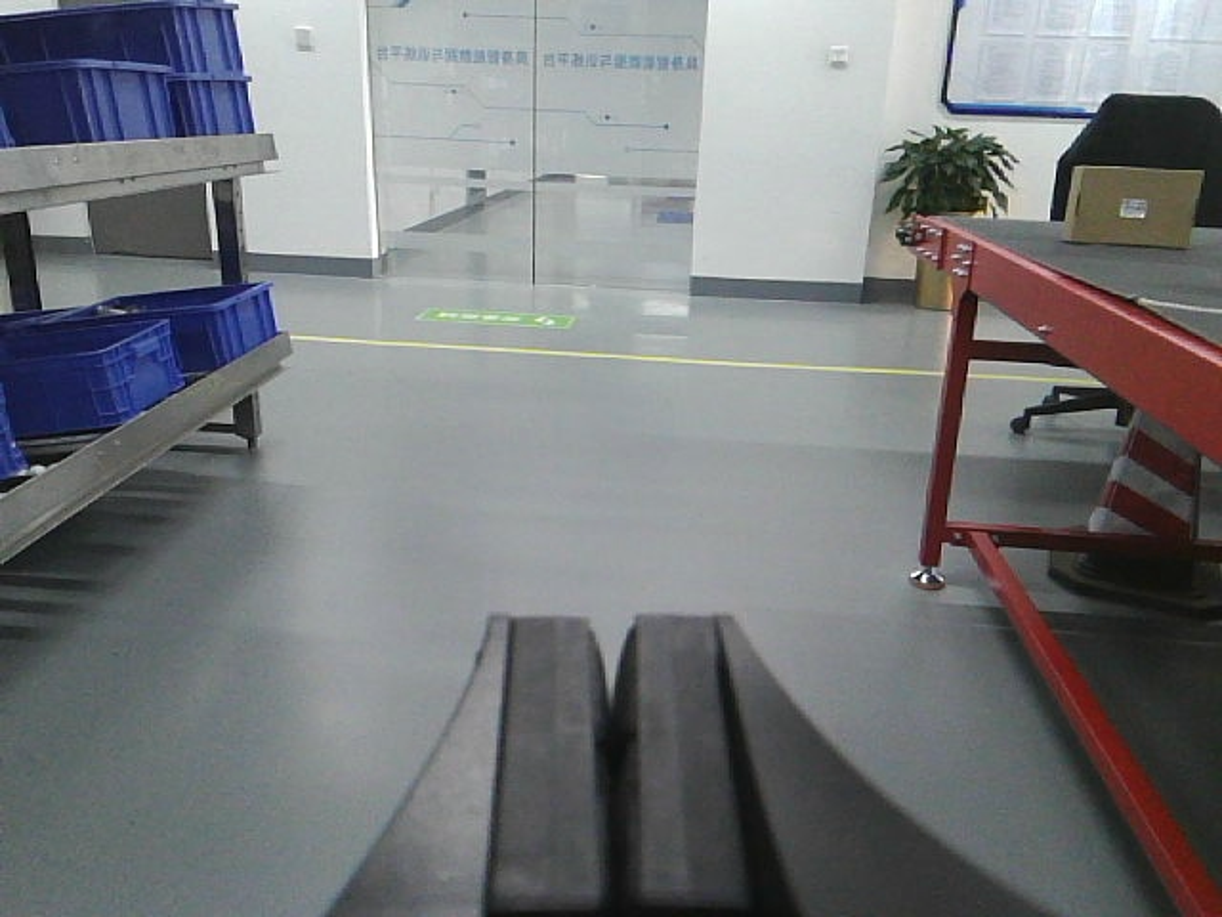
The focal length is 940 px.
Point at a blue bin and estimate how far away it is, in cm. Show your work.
Location: (58, 100)
Endpoints: (84, 59), (88, 139)
Span in the image = sqrt((88 - 84)**2 + (139 - 59)**2) = 80 px
Real span ~ 14.2 cm
Distance = focal length * real span / span in the image = 940 * 14.2 / 80 = 166.8 cm
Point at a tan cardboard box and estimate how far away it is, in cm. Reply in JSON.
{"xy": [1121, 205], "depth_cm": 191.9}
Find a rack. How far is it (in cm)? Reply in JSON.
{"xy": [41, 176], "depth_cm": 160.5}
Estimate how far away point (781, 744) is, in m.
0.09
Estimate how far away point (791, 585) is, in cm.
211.4
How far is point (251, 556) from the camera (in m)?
2.16
